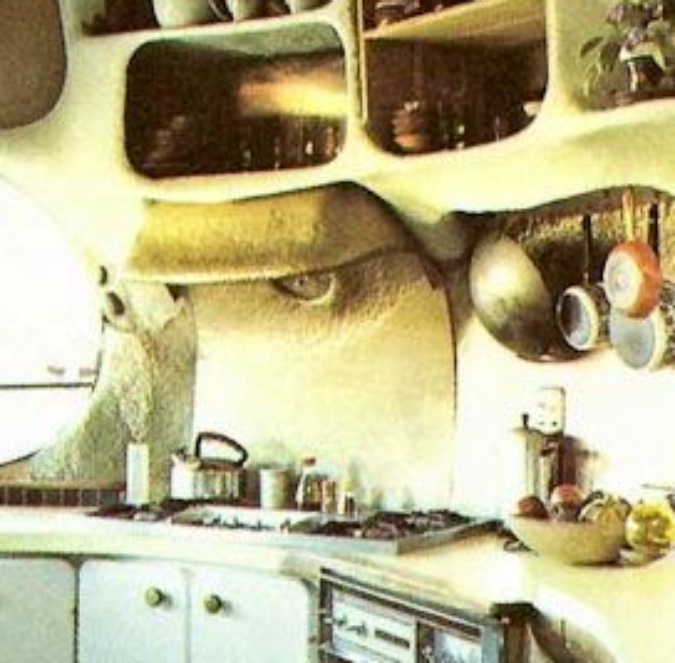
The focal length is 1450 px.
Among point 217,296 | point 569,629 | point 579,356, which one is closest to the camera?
point 569,629

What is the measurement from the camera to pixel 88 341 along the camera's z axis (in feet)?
14.5

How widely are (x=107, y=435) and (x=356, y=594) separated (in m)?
1.46

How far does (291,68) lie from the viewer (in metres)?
4.10

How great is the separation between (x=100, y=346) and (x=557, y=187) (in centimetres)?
166

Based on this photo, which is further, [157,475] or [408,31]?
[157,475]

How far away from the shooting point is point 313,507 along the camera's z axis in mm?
3934

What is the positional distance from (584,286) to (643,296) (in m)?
0.35

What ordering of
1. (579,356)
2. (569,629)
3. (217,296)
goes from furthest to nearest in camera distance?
1. (217,296)
2. (579,356)
3. (569,629)

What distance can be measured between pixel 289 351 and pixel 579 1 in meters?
1.43

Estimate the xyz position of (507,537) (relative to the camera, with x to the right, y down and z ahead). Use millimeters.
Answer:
(404, 490, 3410)

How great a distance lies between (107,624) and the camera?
3.62 metres

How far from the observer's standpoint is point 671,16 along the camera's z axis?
274 centimetres

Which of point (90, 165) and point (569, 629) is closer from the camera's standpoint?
point (569, 629)

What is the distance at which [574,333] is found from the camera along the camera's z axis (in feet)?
11.1

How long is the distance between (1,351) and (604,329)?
6.53ft

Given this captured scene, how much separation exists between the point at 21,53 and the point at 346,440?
4.75 ft

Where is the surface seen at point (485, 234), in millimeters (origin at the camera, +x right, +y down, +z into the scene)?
(385, -252, 3761)

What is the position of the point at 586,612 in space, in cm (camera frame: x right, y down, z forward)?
(40, 45, 230)

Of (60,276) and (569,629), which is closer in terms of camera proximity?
(569,629)

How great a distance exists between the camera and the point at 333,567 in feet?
10.5

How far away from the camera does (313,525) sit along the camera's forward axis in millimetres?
3515

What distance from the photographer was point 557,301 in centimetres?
344
